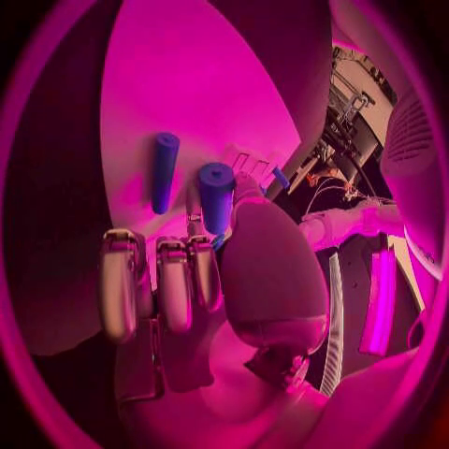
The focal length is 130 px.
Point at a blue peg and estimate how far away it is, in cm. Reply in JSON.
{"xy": [165, 170], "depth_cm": 7.4}
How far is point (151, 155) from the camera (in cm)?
7.3
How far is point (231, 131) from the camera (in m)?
0.107
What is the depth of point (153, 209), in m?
0.096
